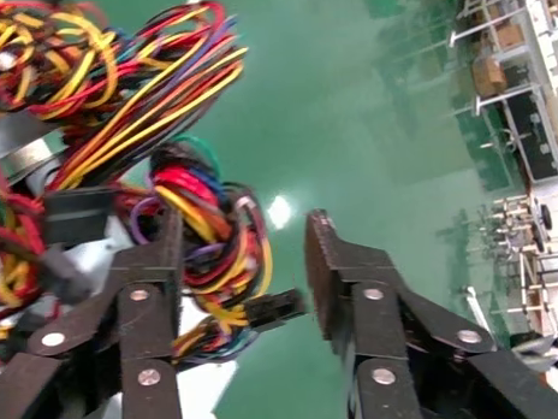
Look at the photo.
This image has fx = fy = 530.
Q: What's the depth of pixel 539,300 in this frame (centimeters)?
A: 401.2 centimeters
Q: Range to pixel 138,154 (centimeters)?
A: 20.1 centimeters
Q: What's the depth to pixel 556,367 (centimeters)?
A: 313.1 centimeters
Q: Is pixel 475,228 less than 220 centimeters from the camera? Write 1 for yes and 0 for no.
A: 0
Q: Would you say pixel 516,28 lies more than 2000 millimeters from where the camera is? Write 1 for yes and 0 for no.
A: 1
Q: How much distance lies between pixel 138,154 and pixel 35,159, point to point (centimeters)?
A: 4.3 centimeters
